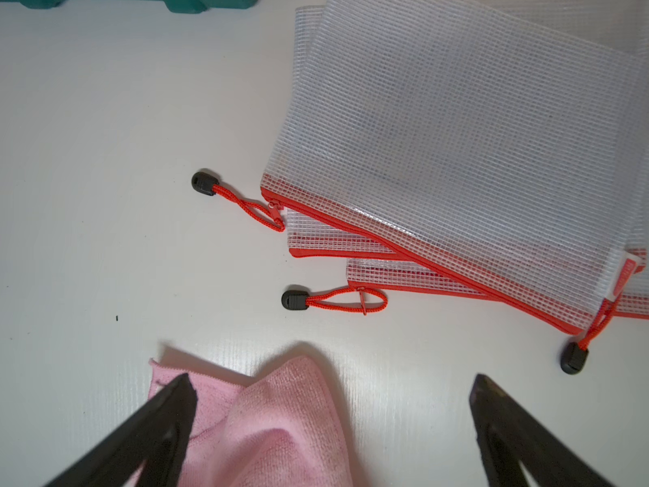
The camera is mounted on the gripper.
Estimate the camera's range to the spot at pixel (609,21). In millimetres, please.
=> It's 187 mm away.
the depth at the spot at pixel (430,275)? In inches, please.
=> Its depth is about 8.0 in.
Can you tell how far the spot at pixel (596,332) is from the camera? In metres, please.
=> The camera is 0.193 m from the spot at pixel (596,332).
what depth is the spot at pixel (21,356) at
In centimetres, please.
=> 23.4 cm, roughly.
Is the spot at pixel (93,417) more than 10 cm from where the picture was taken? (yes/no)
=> yes
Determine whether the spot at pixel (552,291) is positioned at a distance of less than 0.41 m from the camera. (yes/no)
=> yes
